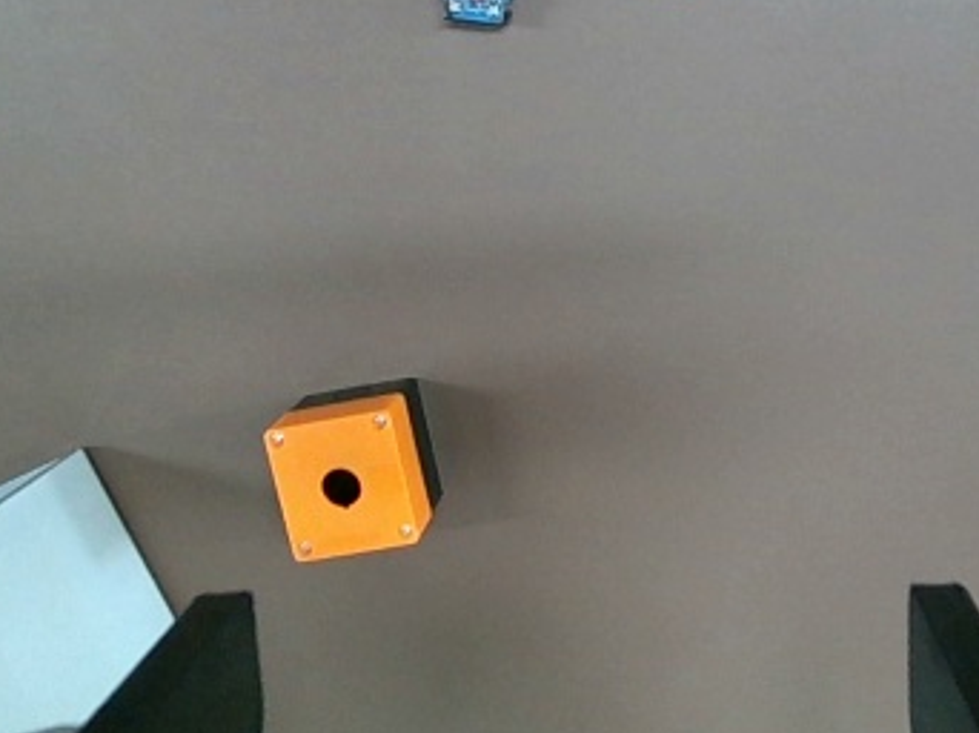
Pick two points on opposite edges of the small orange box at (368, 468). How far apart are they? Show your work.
Physical size ≈ 8.7 cm
Endpoints: (276, 487), (433, 455)
Size in the image = √((433 − 276)² + (487 − 455)²) = 160 px
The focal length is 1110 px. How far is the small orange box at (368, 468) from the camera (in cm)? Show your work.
Distance from the camera = focal length × physical size ÷ size in the image = 1110 × 8.7 ÷ 160 = 60.4 cm
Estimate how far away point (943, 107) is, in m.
0.63
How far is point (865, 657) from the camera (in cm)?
67.8
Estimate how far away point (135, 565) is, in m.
0.67
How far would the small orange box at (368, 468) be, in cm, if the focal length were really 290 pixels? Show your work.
Distance from the camera = focal length × physical size ÷ size in the image = 290 × 8.7 ÷ 160 = 15.8 cm
